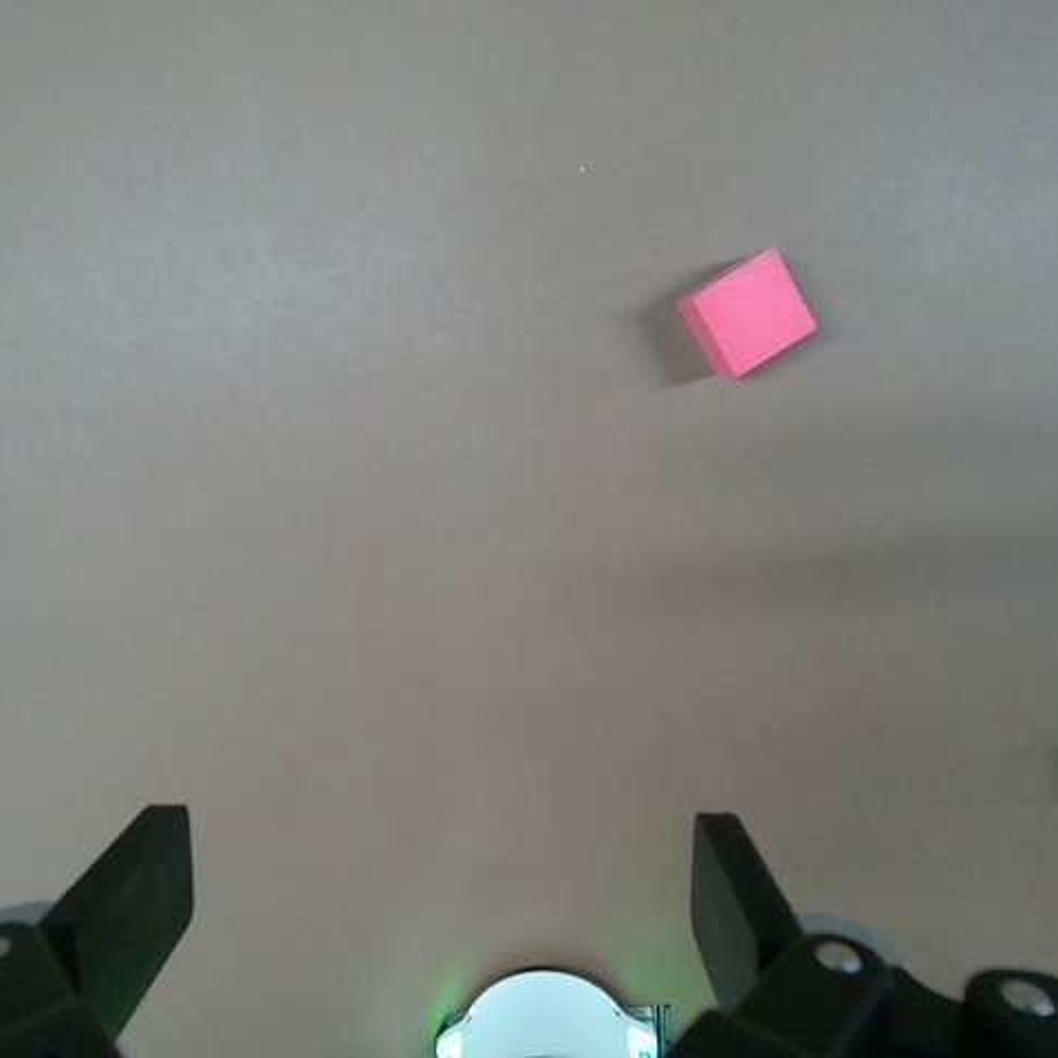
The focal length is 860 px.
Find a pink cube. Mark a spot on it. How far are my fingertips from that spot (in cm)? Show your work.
Where the fingertips would meet: at (442, 861), depth: about 16.4 cm
Pink cube: at (746, 314), depth: about 54.2 cm
Ahead = object depth - fingertip depth = 54.2 - 16.4 = 37.8 cm
Right of the fingertips: about 16.9 cm
Down from the fingertips: about -20.5 cm
Total distance = sqrt(ahead^2 + right^2 + down^2) = sqrt(37.8^2 + 16.9^2 + (-20.5)^2) = 46.2 cm
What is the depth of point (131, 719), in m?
0.689
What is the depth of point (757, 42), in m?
0.559
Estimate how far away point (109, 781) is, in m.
0.702
